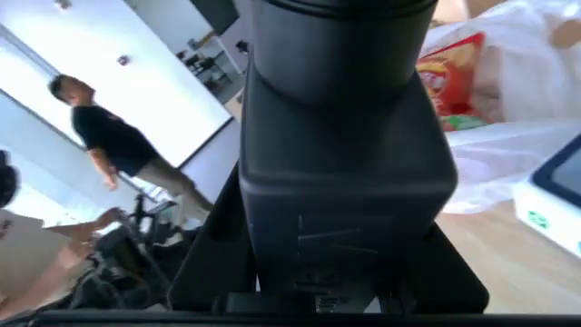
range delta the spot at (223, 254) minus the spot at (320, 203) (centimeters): 2.1
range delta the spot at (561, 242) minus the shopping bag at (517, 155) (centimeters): -4.1
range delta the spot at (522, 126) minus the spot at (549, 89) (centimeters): -5.0
